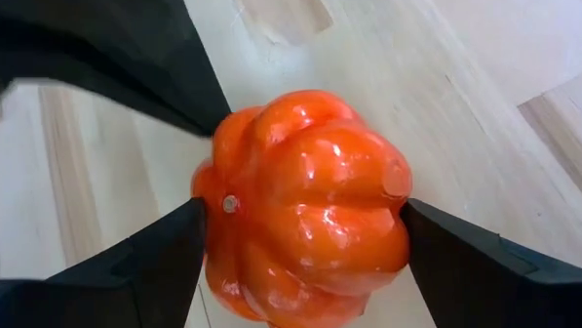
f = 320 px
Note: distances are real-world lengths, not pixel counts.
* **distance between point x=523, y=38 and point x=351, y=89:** 7.2 cm
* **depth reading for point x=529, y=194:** 12.1 cm
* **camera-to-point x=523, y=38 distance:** 13.3 cm
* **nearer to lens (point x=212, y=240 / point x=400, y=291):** Point x=212, y=240
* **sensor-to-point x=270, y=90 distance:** 16.7 cm
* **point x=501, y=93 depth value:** 13.1 cm
